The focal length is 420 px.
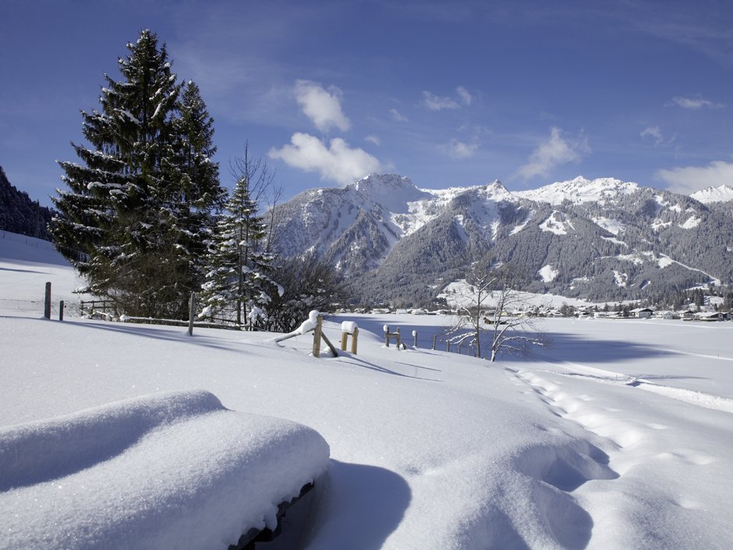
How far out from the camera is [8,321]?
8.72 m

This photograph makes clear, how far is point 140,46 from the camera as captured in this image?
70.8ft

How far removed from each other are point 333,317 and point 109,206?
59.5 ft

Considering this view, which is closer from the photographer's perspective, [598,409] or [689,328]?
[598,409]

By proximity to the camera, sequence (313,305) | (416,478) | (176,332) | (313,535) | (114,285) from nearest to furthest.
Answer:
1. (313,535)
2. (416,478)
3. (176,332)
4. (114,285)
5. (313,305)

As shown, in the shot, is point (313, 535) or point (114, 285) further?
point (114, 285)

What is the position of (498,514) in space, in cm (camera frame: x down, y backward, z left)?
(158, -281, -87)

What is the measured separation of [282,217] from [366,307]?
46277mm

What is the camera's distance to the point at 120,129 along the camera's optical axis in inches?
819

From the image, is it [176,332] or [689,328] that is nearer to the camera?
[176,332]

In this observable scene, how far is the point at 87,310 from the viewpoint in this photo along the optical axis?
19.9 meters

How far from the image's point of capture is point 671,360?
3002cm

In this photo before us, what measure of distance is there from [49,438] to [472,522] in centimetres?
241

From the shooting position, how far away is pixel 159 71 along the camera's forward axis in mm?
22172

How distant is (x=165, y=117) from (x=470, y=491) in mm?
23764

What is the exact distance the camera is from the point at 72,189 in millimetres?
20266

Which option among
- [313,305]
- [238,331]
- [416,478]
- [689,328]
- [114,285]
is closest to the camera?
[416,478]

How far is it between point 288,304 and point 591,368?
18.7 m

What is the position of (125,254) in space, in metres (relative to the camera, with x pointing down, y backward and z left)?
(-0.92, -19.34, 10.95)

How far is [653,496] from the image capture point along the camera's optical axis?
343 cm

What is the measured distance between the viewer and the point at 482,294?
26.8 m

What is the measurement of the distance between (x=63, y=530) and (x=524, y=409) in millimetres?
6267

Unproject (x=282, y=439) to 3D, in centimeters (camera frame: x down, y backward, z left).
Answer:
(103, -265, 52)
